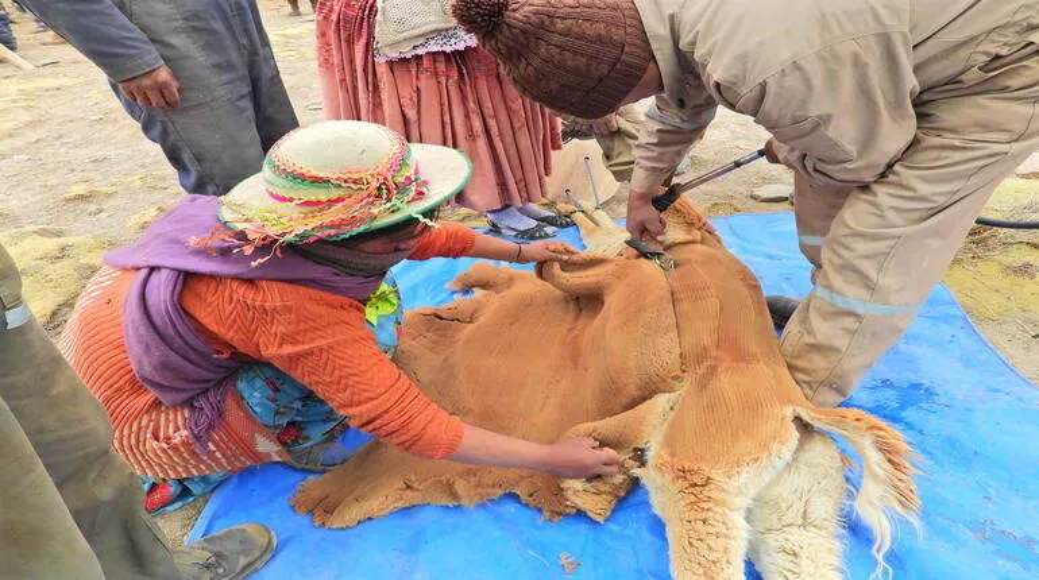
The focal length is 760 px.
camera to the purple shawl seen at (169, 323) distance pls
About 44.2 inches.
